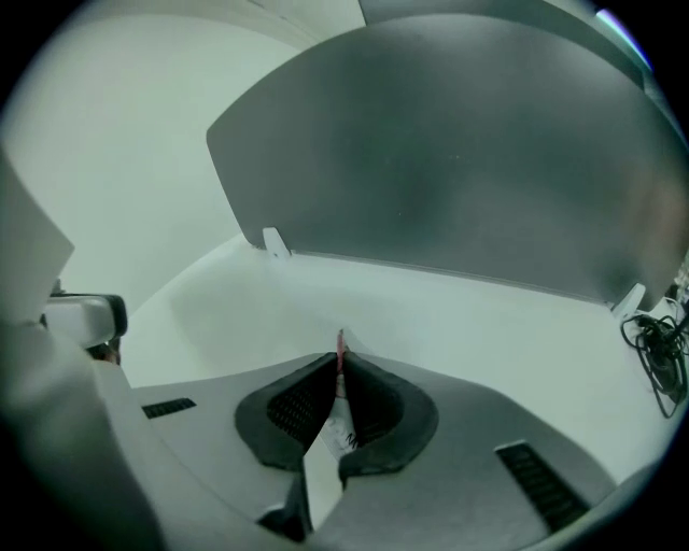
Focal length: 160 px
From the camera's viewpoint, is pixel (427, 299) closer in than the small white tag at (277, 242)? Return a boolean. true
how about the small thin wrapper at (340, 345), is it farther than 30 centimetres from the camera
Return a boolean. false
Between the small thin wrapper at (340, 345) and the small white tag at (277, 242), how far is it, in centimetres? about 19.7 centimetres
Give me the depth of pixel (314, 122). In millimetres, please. about 124 millimetres
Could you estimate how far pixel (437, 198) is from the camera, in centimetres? about 12.7 centimetres
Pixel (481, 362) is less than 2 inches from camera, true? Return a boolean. false
